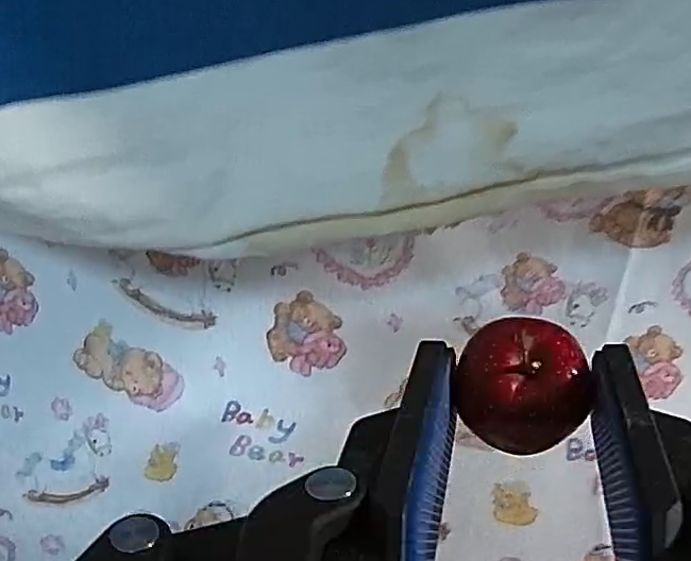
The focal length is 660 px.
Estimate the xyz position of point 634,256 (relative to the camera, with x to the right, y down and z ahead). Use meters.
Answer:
(0.100, -0.007, 0.211)

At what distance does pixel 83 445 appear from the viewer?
10.00 inches

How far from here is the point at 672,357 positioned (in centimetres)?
23.2

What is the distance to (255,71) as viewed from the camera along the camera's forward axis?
134 millimetres

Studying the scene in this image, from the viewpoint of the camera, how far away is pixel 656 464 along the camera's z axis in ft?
0.264

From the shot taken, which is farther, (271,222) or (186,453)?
(186,453)

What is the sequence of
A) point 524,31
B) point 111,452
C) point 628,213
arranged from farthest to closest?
point 111,452, point 628,213, point 524,31

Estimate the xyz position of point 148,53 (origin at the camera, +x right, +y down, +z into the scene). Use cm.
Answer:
(-4.5, -4.7, 13.3)

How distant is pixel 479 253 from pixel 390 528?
0.506 ft

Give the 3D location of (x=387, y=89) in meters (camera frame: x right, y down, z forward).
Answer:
(0.008, -0.039, 0.130)

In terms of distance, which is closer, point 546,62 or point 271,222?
point 546,62

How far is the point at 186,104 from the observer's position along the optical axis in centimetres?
13.7

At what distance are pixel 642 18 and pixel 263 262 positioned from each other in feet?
0.523

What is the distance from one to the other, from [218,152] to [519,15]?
7.0 cm

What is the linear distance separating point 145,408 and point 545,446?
188mm

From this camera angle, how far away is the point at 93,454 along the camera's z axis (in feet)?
0.824

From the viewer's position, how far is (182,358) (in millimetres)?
257

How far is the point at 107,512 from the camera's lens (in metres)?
0.229

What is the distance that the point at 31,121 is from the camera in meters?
0.131

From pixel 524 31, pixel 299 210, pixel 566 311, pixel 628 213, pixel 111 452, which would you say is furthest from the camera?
pixel 111 452

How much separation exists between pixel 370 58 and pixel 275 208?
38 millimetres

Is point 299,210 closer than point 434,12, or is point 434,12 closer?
point 434,12
